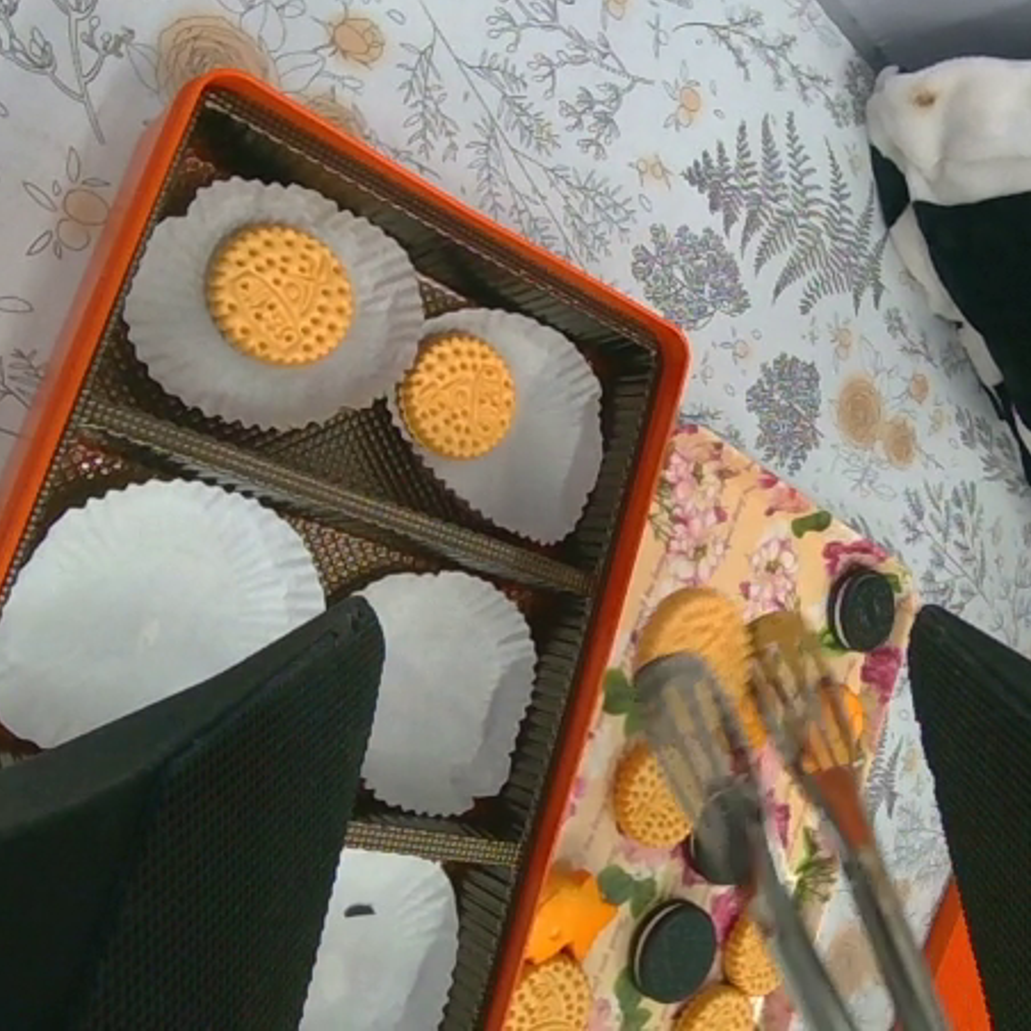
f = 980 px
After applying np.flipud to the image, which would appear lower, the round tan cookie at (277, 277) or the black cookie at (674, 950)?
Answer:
The round tan cookie.
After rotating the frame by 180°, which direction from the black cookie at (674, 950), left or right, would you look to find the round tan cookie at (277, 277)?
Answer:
Right.
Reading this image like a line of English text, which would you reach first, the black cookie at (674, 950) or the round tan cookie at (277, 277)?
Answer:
The round tan cookie.
